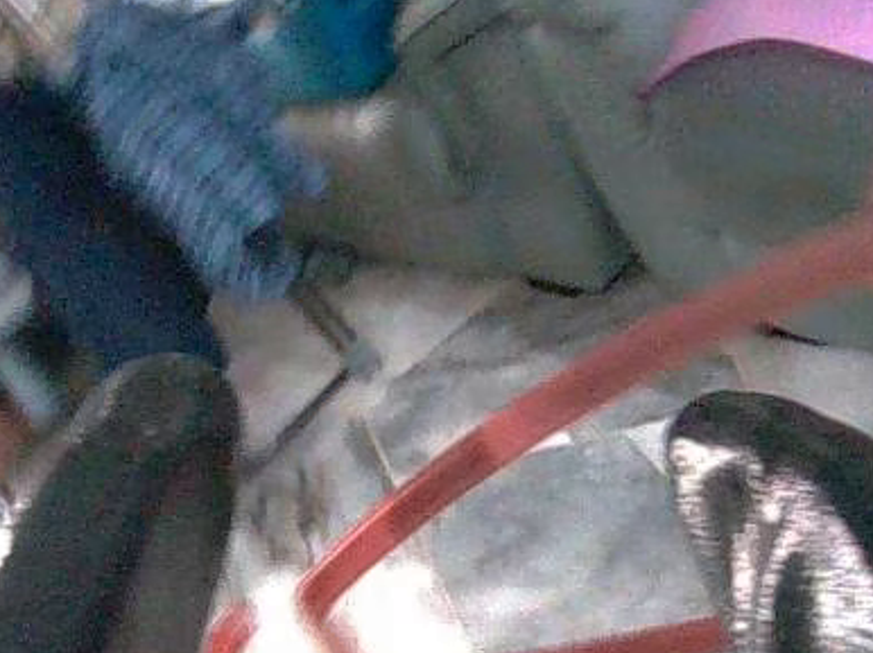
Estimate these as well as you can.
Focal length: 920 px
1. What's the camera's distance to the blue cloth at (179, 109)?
35.0 in
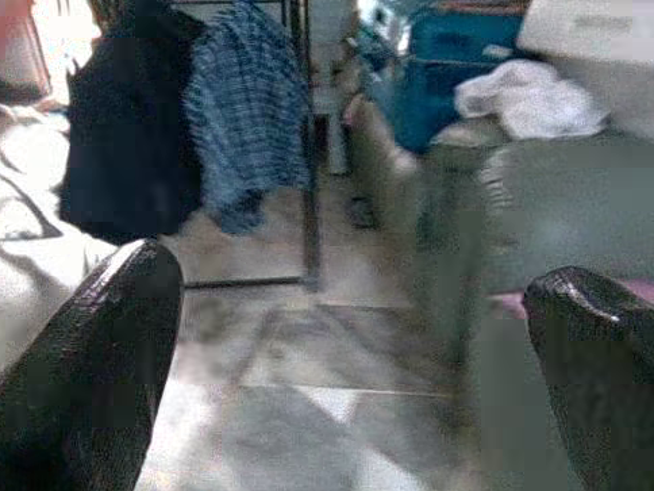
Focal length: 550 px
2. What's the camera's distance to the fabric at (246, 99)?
31.5 in
